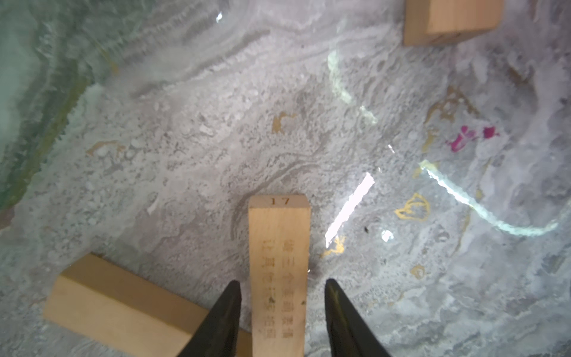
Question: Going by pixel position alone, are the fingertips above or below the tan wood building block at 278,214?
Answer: In the image, the fingertips are below the tan wood building block at 278,214.

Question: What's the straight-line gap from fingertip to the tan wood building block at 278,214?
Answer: The gap is 40 millimetres.

